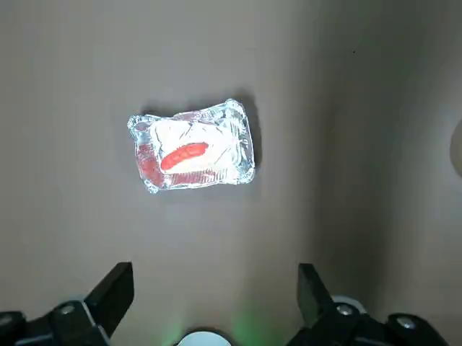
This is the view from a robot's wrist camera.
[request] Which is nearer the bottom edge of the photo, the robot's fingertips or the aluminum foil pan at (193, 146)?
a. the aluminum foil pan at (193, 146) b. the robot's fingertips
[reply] b
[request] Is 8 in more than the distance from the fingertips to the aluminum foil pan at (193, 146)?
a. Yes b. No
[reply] b
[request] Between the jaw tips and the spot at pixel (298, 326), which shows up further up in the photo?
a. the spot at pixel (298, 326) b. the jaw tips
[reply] b
